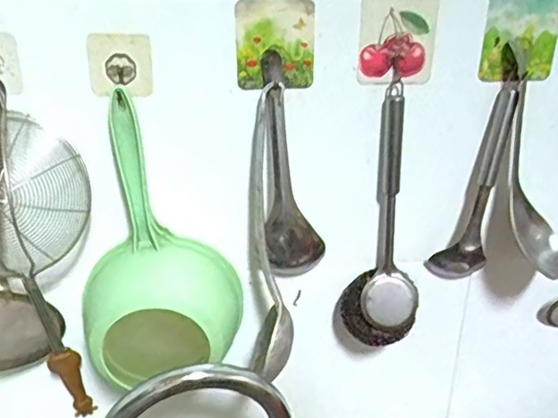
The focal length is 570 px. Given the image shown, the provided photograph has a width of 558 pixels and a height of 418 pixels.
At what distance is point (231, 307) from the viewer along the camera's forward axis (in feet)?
2.033

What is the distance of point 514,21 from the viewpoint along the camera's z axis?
0.556m

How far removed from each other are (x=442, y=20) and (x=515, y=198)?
0.211m

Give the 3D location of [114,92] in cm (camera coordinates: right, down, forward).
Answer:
(-15.8, -11.1, 54.7)

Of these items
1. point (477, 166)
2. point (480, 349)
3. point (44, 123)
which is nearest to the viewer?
point (477, 166)

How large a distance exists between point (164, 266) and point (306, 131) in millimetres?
220

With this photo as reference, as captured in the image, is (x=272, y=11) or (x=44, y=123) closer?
(x=272, y=11)

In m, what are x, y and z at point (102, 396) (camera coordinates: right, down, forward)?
(-0.223, 0.237, 0.722)

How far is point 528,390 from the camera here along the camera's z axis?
0.778 metres

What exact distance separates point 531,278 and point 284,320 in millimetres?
327

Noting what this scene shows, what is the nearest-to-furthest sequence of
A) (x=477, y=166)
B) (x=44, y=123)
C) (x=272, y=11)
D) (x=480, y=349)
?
(x=272, y=11) → (x=477, y=166) → (x=44, y=123) → (x=480, y=349)

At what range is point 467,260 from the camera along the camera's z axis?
2.133ft

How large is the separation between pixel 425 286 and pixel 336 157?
0.650 feet

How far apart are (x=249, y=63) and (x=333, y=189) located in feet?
0.631

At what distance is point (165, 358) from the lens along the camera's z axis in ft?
1.954

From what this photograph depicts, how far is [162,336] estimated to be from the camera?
583 millimetres

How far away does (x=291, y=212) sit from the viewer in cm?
59.8

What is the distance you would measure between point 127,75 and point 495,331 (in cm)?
55.3

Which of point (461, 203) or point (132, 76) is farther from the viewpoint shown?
point (461, 203)

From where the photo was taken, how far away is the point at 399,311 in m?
0.646

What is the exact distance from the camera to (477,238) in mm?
627

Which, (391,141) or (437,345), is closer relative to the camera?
(391,141)

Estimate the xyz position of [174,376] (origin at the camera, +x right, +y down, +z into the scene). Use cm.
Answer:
(-10.3, 16.5, 56.3)
